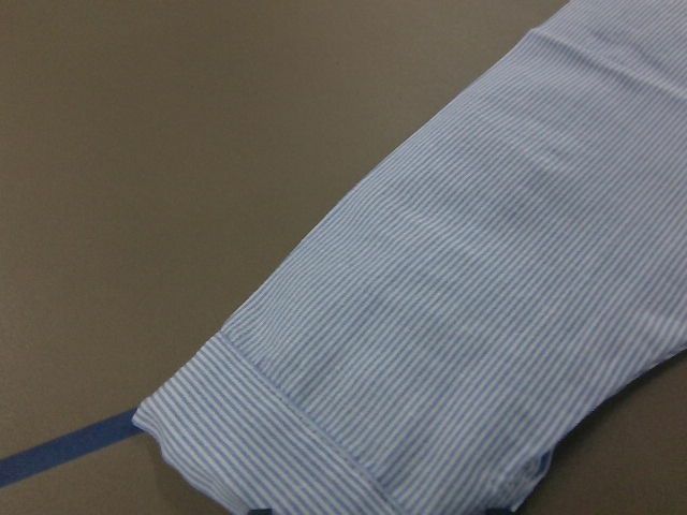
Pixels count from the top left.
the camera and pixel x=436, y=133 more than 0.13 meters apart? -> yes
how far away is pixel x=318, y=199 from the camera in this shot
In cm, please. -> Estimated at 23.2 centimeters.
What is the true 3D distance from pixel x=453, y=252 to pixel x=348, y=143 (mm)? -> Estimated: 80 millimeters.
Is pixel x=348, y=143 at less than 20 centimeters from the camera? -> no
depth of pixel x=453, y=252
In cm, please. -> 21.2 centimeters.
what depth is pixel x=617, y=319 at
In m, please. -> Approximately 0.192 meters.
